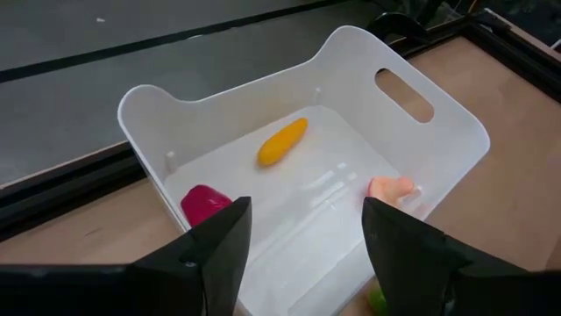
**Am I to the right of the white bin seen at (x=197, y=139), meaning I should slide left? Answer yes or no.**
Yes

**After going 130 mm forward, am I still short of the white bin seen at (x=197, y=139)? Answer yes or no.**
No

